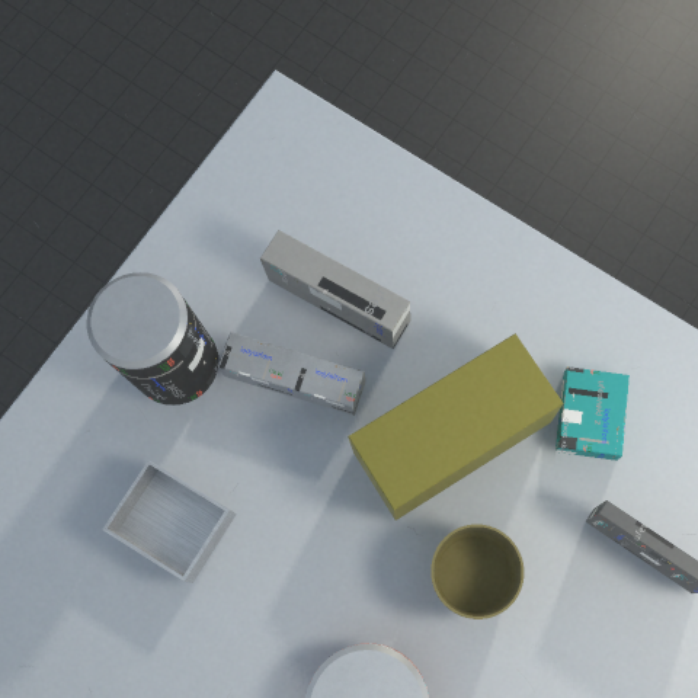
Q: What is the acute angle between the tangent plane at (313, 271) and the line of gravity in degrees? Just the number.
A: 90
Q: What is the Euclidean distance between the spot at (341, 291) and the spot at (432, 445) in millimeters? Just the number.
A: 135
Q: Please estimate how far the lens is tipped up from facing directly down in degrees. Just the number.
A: 15
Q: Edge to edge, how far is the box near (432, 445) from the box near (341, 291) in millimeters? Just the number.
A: 52
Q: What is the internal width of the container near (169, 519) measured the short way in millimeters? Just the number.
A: 53
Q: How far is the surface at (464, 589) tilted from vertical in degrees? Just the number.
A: 90
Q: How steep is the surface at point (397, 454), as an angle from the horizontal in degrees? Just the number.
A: 0
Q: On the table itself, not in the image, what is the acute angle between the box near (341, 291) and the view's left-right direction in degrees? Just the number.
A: 31
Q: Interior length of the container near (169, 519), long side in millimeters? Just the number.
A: 65
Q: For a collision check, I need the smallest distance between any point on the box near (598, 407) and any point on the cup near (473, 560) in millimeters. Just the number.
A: 78
